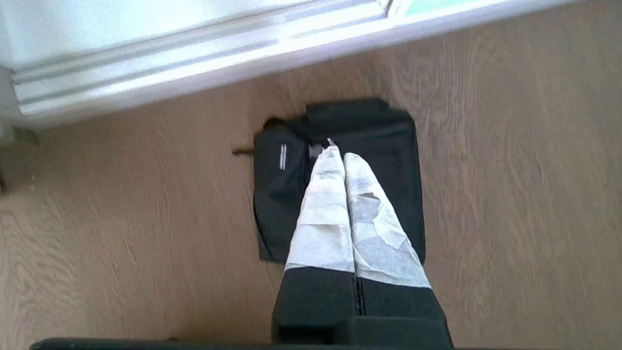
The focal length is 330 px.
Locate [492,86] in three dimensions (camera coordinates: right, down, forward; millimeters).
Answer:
(453, -222, 804)

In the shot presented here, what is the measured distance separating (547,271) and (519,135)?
13.02 inches

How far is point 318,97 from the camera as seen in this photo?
2.558ft

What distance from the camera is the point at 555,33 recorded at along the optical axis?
82.1 cm

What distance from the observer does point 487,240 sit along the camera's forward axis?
751mm

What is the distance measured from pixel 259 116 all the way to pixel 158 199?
0.976 ft

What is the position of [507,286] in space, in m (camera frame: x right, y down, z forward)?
(0.459, 0.261, 0.748)

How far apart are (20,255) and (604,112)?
4.655ft

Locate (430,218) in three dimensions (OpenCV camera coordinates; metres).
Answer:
(0.283, 0.104, 0.765)

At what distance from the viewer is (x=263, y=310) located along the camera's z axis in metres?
0.719

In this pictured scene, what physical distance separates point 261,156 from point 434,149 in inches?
16.42

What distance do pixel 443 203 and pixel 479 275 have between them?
18.1 cm

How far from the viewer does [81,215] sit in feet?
2.355

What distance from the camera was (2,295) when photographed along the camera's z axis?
704 mm

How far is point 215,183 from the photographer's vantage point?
29.33 inches

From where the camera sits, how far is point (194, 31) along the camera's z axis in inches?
25.06

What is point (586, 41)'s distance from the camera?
821 mm

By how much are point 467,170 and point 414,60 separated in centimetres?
30.1
